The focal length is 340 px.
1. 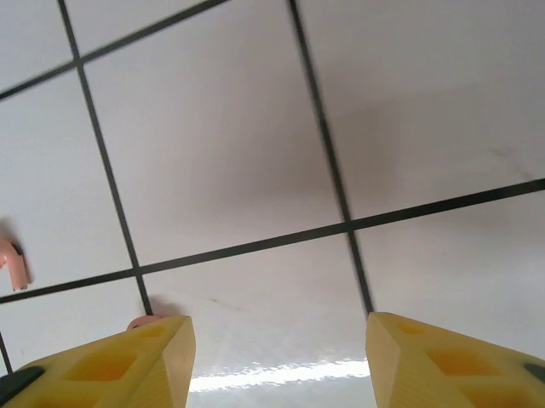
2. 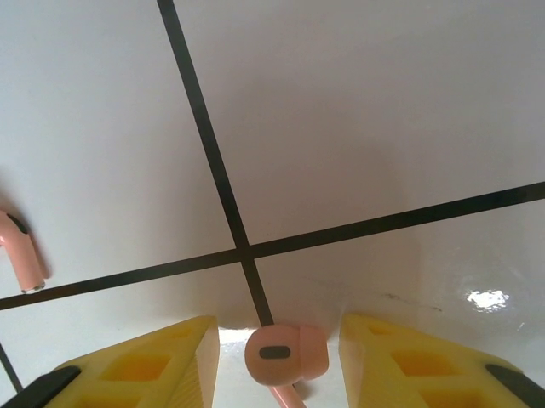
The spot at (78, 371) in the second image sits 6.3 cm from the camera.
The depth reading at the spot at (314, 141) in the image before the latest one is 13.0 cm.
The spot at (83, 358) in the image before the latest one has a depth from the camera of 6.8 cm.
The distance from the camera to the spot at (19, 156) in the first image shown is 16.7 cm.
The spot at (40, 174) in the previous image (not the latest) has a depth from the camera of 16.5 cm.
